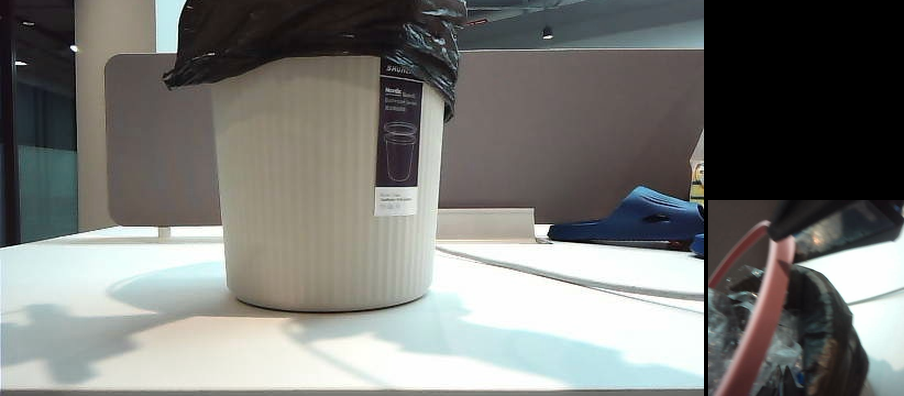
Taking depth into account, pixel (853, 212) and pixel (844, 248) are 2.6 cm apart.
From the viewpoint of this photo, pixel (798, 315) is 24.2 cm away.
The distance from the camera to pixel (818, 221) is 9.2 cm.
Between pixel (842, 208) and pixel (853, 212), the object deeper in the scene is pixel (853, 212).
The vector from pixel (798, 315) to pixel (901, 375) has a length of 23.7 cm.
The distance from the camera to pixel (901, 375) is 34.1 cm.
